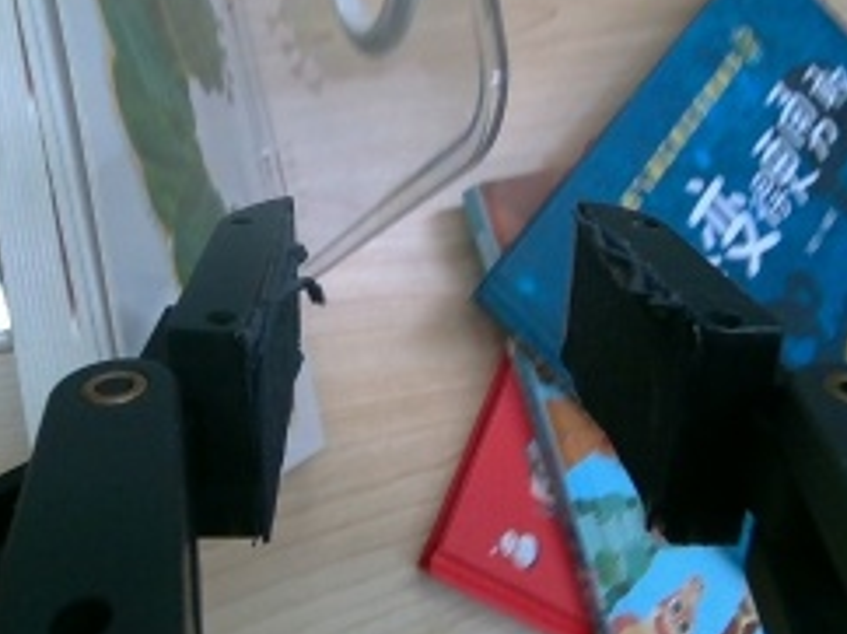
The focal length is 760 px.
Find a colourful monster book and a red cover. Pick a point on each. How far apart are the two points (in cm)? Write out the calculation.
Colourful monster book: pixel (771, 145), depth ≈ 29.4 cm
Red cover: pixel (498, 551), depth ≈ 23.9 cm
Offset across the image ≈ 18.0 cm
Depth offset = 29.4 − 23.9 = 5.5 cm
Total distance = √(offset across the image² + depth offset²) = √(18.0² + 5.5²) = 18.8 cm
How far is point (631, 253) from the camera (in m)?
0.09
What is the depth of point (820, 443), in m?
0.06
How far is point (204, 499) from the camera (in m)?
0.08
